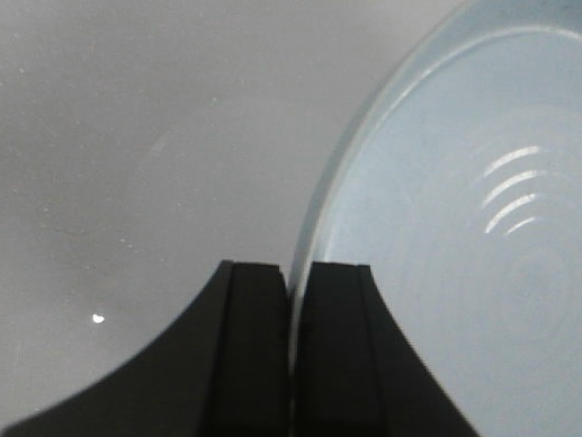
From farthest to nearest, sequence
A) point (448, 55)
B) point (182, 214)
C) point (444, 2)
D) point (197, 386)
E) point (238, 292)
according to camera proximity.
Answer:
1. point (444, 2)
2. point (182, 214)
3. point (448, 55)
4. point (238, 292)
5. point (197, 386)

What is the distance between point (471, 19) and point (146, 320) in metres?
0.160

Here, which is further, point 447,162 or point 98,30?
point 98,30

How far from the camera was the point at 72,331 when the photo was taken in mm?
209

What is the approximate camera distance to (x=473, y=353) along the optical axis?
0.155 metres

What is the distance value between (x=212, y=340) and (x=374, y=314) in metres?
0.029

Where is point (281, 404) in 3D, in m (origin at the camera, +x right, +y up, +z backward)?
(-0.001, -0.025, -0.078)

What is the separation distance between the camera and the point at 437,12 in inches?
10.61

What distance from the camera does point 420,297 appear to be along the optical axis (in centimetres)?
14.6

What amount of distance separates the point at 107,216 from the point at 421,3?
0.584 feet

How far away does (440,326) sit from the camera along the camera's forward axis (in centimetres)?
14.9

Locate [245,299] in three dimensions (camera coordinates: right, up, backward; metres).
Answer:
(-0.008, -0.015, -0.102)

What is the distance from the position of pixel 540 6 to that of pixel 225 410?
0.413 ft

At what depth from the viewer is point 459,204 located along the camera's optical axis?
14.6cm

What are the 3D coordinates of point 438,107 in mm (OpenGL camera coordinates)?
(37, 28, -138)

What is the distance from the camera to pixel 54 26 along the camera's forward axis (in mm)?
201

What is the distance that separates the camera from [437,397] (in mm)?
79

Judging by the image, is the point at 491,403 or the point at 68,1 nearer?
the point at 491,403

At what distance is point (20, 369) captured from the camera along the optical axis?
0.666 feet

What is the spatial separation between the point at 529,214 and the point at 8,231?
172 millimetres

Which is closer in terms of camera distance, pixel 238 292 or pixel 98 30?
pixel 238 292

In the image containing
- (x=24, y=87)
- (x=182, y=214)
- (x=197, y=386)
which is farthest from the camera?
(x=182, y=214)

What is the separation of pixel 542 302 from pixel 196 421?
0.409 feet
